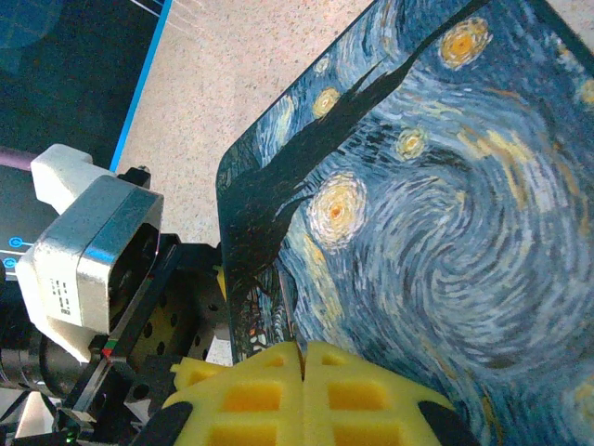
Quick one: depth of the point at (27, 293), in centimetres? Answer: approx. 11.8 cm
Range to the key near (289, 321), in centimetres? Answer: approx. 11.6 cm
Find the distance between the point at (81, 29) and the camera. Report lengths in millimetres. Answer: approx. 557 mm
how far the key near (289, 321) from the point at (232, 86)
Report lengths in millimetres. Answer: approx. 283 mm
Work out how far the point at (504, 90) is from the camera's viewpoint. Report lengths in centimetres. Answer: approx. 8.2 cm
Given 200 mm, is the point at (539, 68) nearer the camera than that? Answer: yes
